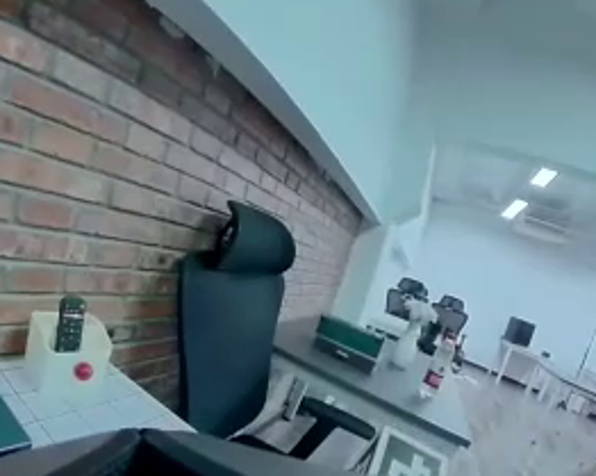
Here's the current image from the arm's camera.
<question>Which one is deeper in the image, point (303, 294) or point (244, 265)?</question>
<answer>That would be point (303, 294).</answer>
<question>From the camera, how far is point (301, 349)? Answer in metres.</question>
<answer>I'd estimate 1.24 metres.</answer>
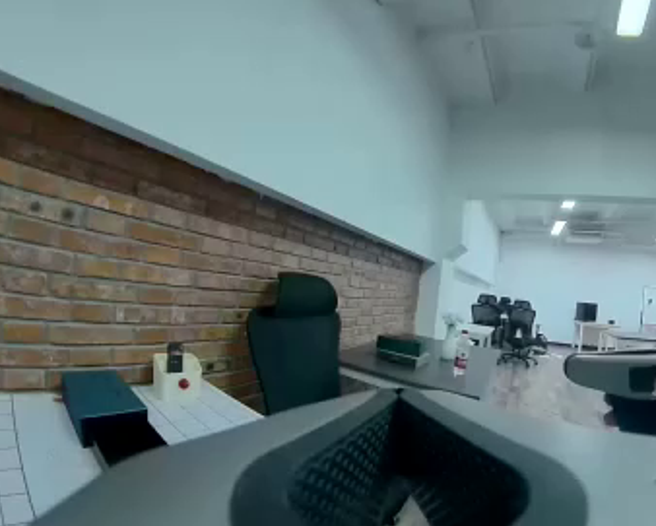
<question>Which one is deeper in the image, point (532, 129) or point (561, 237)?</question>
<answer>That would be point (561, 237).</answer>
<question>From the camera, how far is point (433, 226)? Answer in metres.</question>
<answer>I'd estimate 2.40 metres.</answer>
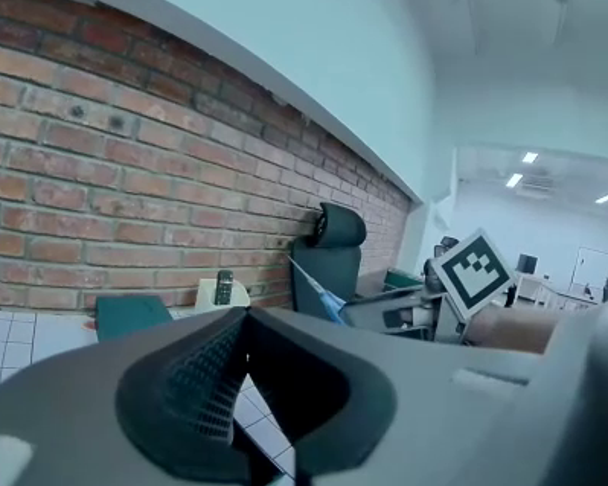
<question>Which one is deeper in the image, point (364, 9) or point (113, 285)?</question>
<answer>That would be point (364, 9).</answer>
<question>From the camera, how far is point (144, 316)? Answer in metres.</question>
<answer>I'd estimate 0.40 metres.</answer>
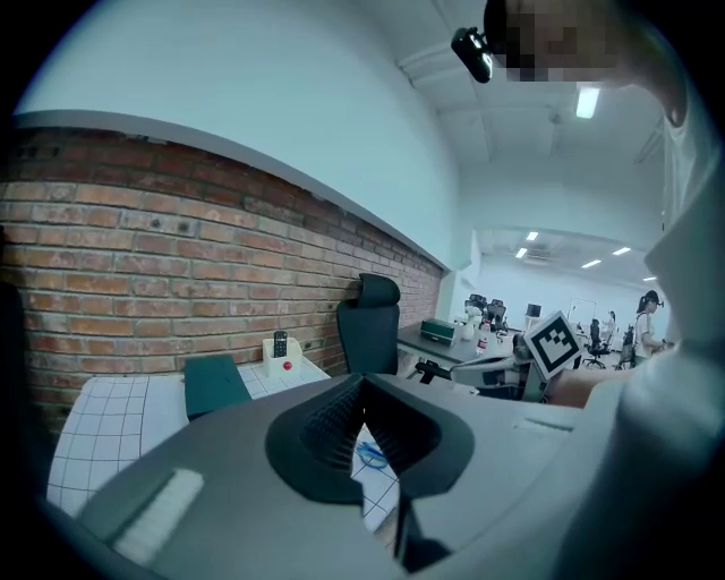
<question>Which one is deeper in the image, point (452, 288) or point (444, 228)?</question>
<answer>That would be point (452, 288).</answer>
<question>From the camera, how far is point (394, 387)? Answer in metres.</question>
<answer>I'd estimate 0.09 metres.</answer>
